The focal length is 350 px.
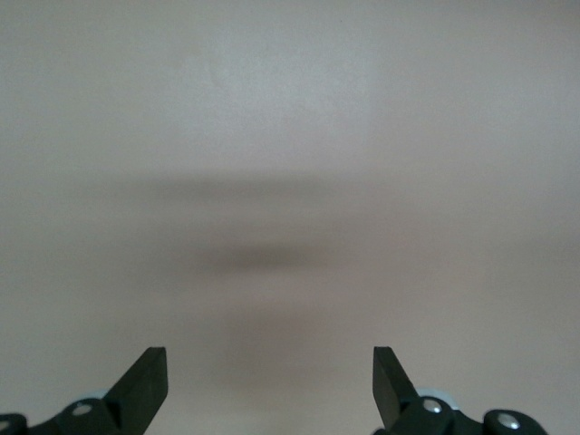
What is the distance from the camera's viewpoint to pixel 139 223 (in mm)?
495

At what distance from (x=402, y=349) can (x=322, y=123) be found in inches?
14.91

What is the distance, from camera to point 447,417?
0.329 feet

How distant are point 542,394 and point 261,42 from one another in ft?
2.37

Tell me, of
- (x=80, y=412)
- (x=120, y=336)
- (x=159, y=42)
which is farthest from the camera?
(x=120, y=336)

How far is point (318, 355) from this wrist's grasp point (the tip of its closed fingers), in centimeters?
42.7

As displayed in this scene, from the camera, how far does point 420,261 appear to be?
532 mm

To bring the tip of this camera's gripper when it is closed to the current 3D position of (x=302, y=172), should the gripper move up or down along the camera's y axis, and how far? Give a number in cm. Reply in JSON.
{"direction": "up", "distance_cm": 13.0}

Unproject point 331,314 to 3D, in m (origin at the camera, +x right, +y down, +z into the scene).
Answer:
(0.060, 0.145, 0.545)

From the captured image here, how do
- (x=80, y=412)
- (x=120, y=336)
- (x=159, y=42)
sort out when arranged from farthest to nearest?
(x=120, y=336)
(x=159, y=42)
(x=80, y=412)

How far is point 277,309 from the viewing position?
0.54m

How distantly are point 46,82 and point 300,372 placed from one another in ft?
1.79

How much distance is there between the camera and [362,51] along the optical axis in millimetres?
454

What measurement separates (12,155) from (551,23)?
0.73 meters

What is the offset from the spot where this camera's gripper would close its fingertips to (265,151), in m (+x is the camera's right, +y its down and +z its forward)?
(-0.026, -0.157, 0.316)

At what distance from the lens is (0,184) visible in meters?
0.47

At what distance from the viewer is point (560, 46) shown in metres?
0.47

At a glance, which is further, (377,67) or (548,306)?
(548,306)

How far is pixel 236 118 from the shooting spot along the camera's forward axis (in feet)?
1.53

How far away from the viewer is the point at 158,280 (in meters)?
0.52

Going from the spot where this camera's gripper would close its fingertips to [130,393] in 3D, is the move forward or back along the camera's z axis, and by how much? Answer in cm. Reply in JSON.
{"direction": "back", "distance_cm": 4.5}

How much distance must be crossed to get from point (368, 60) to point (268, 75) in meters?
0.13

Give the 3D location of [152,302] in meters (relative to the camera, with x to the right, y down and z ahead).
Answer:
(-0.210, 0.121, 0.525)

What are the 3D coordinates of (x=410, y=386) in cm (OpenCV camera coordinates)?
(4.0, 5.6, 11.7)

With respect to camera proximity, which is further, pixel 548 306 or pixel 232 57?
pixel 548 306

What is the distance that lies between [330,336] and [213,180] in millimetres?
300
